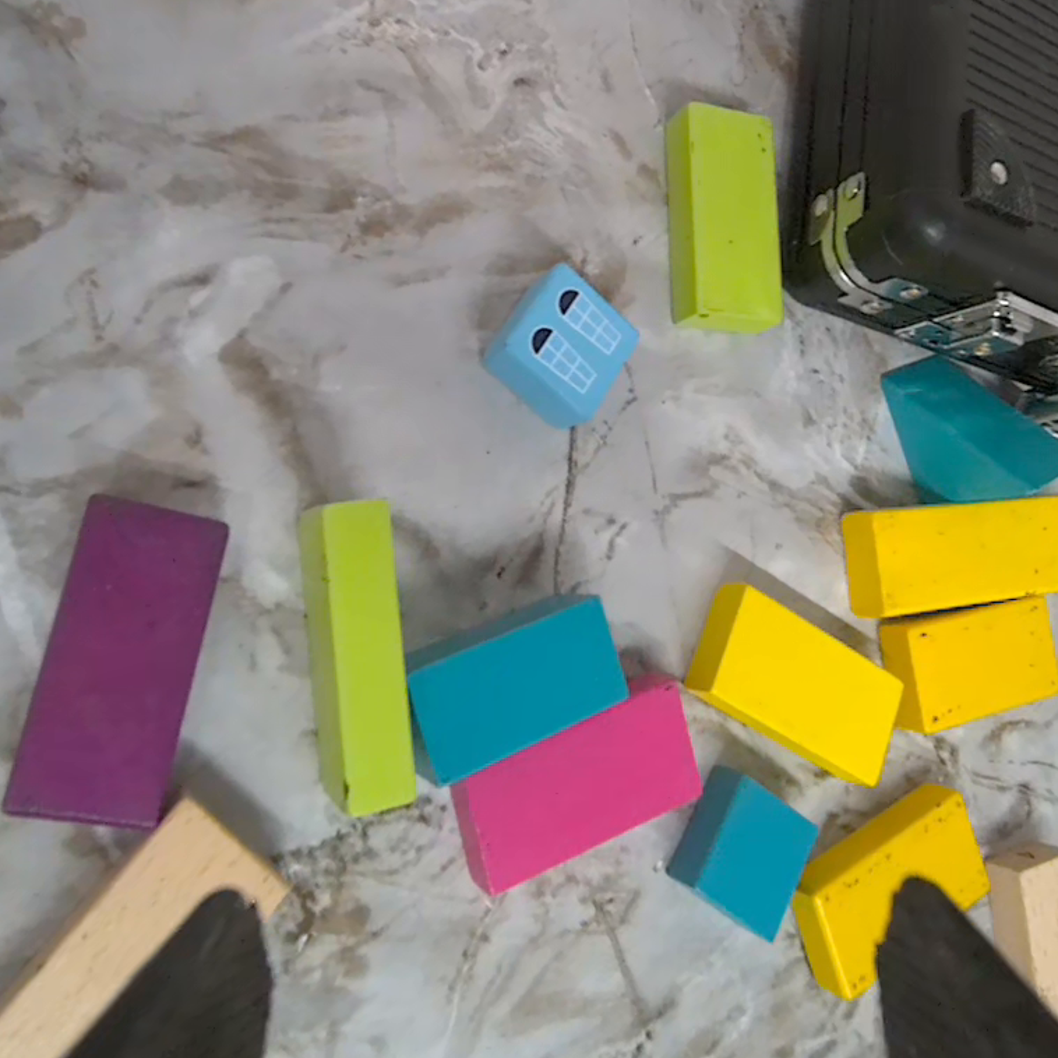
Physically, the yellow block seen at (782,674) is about 63mm in length.
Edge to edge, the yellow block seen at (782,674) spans 31mm.
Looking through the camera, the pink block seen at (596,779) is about 230mm away.
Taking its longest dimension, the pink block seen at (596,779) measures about 61mm.
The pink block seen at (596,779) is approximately 27mm in width.
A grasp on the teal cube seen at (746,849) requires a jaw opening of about 32mm.
